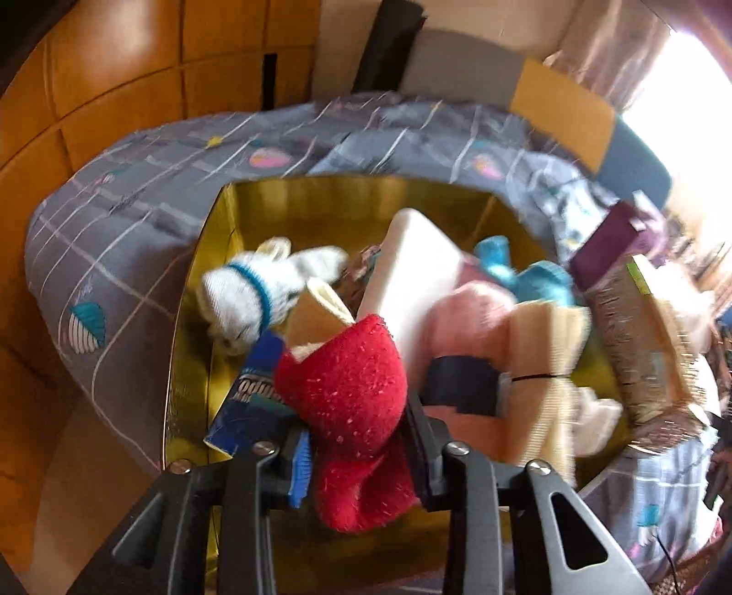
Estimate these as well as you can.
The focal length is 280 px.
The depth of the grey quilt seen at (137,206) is 259 millimeters.
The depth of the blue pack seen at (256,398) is 129 millimeters.
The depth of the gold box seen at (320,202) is 243 millimeters.
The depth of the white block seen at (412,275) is 148 millimeters.
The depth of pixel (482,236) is 287 millimeters.
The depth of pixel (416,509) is 135 millimeters.
